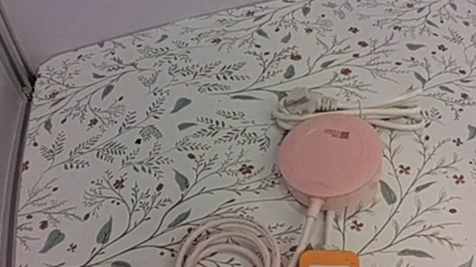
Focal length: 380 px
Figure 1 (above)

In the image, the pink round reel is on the right.
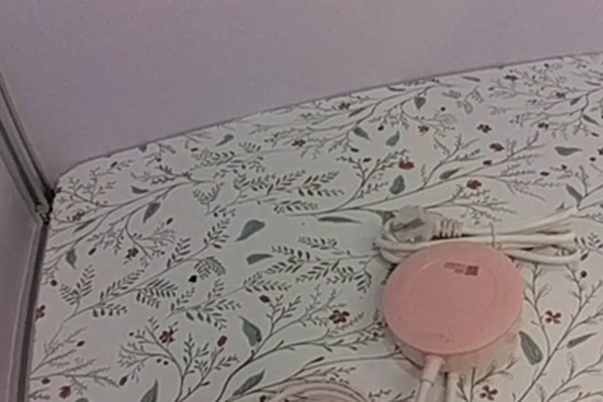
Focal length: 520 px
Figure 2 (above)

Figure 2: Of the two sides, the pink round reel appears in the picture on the right.
